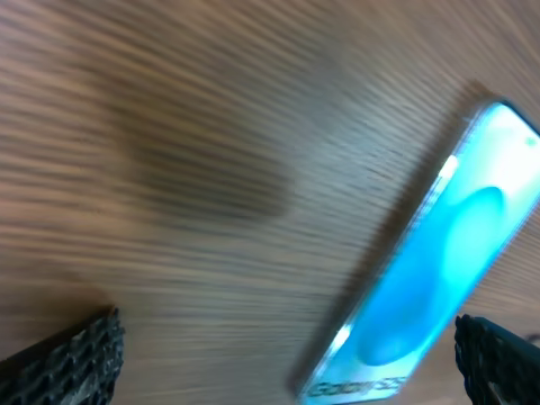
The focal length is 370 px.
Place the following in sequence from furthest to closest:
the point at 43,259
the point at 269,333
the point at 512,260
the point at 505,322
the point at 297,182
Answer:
the point at 505,322 > the point at 512,260 > the point at 269,333 > the point at 297,182 > the point at 43,259

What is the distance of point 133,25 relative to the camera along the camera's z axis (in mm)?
71

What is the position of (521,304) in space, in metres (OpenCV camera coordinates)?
(0.174, 0.070, 0.238)

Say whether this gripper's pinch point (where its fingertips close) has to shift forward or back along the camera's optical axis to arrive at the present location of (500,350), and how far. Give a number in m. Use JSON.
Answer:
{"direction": "back", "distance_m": 0.018}

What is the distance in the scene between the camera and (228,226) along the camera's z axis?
102 millimetres

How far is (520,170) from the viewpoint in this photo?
0.139 m

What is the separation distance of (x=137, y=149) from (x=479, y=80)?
0.110m

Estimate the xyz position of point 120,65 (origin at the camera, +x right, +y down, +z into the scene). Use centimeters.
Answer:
(-2.9, -2.7, 7.3)

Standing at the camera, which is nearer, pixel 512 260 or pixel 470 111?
pixel 470 111

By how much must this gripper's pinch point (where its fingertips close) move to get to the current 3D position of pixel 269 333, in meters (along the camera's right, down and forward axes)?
(-0.006, 0.013, 0.037)

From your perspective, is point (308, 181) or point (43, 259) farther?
point (308, 181)

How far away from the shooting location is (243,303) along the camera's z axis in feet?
0.389

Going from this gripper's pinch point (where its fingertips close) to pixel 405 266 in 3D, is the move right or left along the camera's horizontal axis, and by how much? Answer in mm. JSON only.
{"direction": "right", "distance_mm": 46}

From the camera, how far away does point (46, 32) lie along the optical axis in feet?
0.216

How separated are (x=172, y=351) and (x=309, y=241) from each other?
55 millimetres

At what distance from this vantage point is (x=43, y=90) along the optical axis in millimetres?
70

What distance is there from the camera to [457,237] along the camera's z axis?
142 millimetres

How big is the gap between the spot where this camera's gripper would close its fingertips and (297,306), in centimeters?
3.7

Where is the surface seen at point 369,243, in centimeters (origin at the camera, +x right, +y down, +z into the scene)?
(3.7, 1.5, 13.3)

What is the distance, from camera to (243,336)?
4.98 inches

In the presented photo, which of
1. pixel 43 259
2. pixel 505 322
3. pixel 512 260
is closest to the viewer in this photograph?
pixel 43 259

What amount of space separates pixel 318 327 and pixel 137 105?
10.7 cm

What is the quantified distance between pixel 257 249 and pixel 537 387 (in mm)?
74

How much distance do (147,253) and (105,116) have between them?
0.118ft

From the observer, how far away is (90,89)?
0.073 metres

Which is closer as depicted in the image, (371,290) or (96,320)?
(96,320)

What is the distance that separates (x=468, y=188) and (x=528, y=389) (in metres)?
0.079
